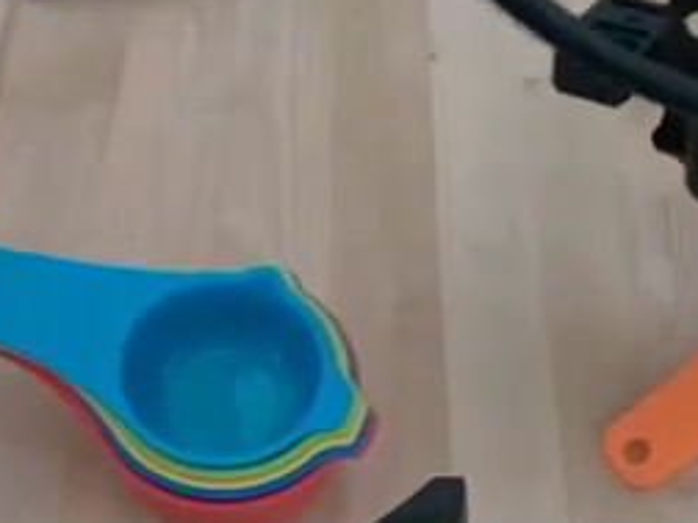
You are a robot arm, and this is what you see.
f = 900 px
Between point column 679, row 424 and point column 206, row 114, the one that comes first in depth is point column 679, row 424.
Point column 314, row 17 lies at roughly 0.46 meters from the camera.
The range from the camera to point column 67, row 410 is 0.34 meters.
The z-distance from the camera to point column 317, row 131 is 0.42 meters.
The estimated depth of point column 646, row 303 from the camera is 0.39 meters.
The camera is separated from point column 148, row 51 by 0.44 meters.
